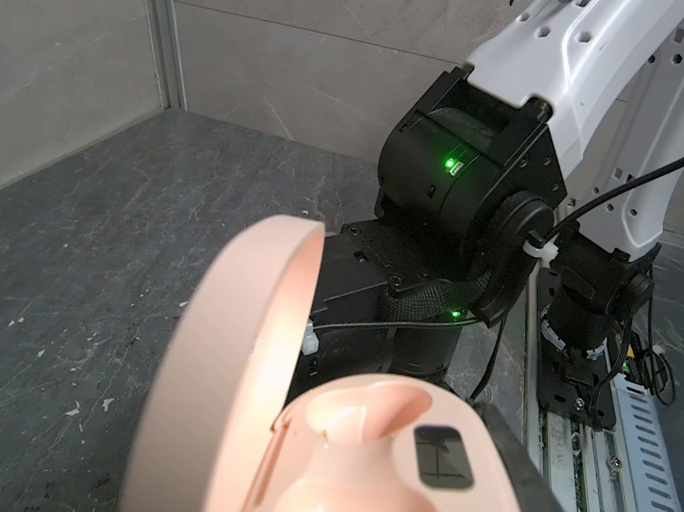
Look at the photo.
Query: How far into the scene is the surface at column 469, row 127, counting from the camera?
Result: approx. 0.182 m
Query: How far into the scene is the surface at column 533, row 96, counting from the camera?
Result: approx. 0.171 m
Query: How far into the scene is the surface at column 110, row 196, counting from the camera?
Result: approx. 0.614 m
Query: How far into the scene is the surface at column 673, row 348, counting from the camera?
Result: approx. 0.464 m
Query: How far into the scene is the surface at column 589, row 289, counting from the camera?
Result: approx. 0.380 m
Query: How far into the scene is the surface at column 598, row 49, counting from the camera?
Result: approx. 0.167 m
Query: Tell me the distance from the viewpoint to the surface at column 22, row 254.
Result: approx. 0.522 m
